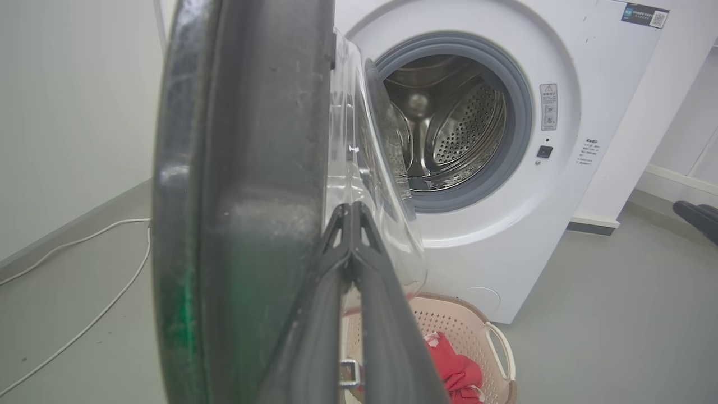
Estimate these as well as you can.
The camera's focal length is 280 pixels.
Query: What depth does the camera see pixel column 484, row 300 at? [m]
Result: About 0.685 metres.
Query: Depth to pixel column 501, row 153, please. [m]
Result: About 0.551 metres.
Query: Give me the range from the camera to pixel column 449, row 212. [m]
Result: About 0.604 metres.
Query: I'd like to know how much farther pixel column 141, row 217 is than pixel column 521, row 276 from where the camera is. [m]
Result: About 0.385 metres.
